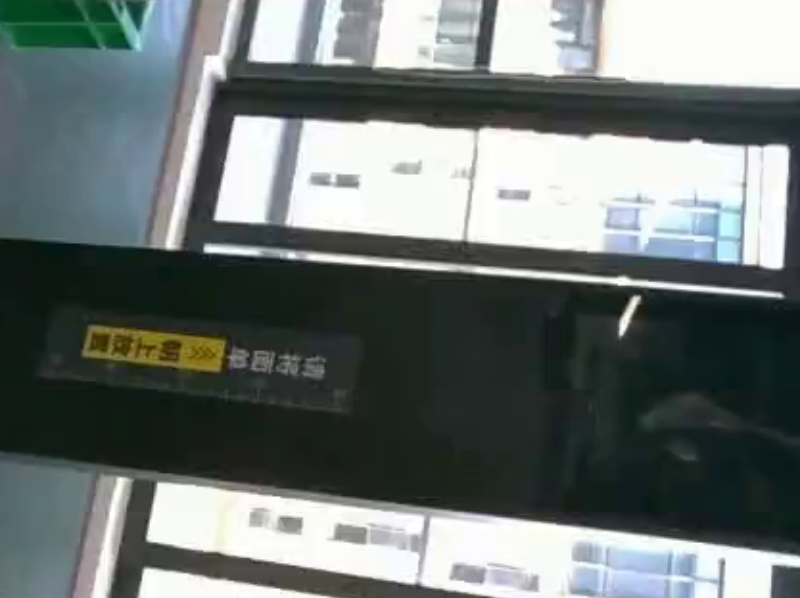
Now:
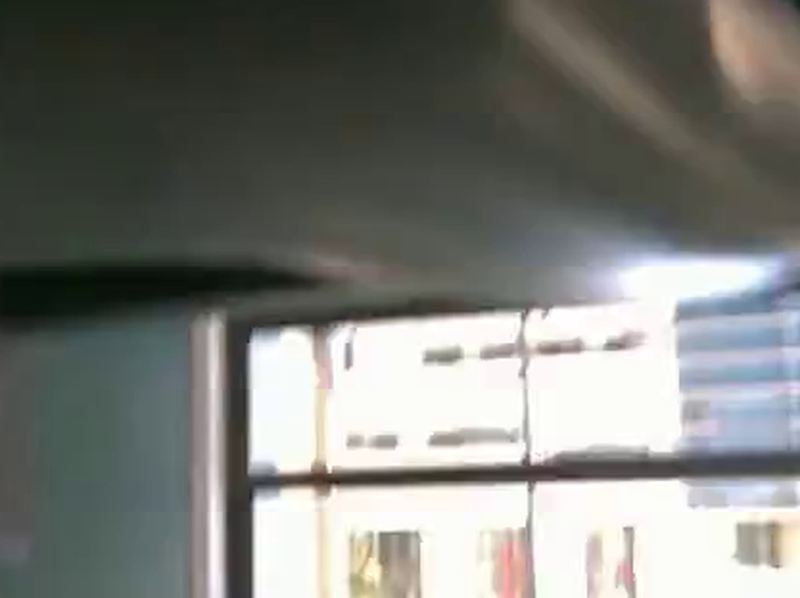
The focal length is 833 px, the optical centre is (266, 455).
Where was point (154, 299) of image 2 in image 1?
[61, 439]
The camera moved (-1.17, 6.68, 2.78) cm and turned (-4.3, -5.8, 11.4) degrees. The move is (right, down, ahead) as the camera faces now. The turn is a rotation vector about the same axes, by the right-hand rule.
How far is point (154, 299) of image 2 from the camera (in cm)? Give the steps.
Same point in image 1: (61, 439)
Lens distortion: small
Corrected for the turn = (61, 439) rotated by (4.3, 5.8, -11.4) degrees = (142, 409)
Parallax in y = 409 - 299 = 110 px
Pixels from centre = 409 - 455 = -46 px
Depth = (focal length * move down - pixels from centre * move ahead) / parallax = (833 * 6.68 - (-46) * 2.78) / 110 = (5564.44 - (-127.88)) / 110 = 5692.32 / 110 = 51.7 cm
